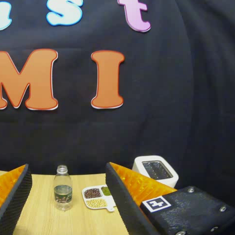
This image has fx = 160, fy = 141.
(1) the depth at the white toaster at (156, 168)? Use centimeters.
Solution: 51.6 cm
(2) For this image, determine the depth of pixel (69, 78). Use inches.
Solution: 25.2 in
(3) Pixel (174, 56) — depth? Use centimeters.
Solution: 86.8 cm
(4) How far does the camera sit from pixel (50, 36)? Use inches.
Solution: 22.3 in
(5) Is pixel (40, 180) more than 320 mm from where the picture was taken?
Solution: Yep
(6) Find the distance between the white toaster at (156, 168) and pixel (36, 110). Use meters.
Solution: 0.552 m
